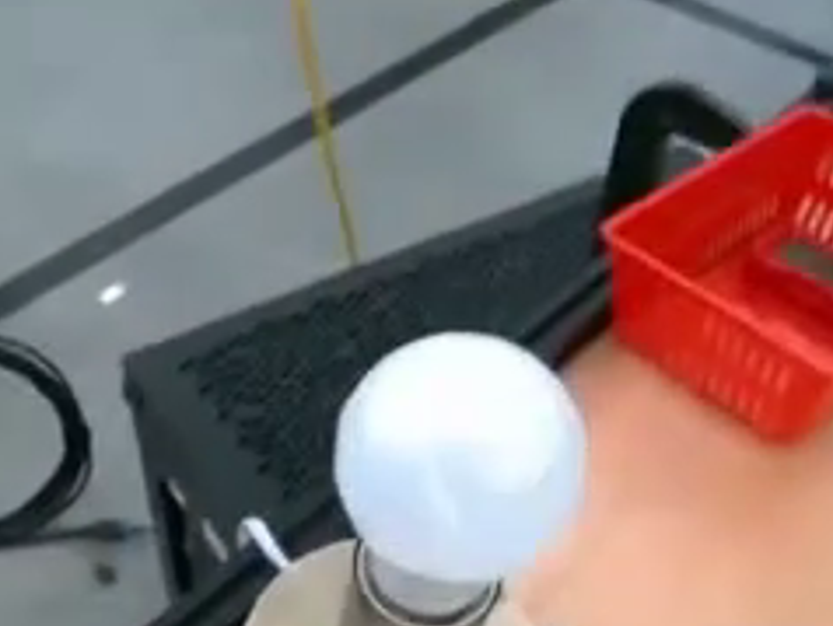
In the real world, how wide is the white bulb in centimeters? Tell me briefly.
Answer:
For the white bulb, the width is 5.5 centimeters.
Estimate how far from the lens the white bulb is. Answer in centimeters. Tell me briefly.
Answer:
In this image, the depth of the white bulb is roughly 24.1 centimeters.
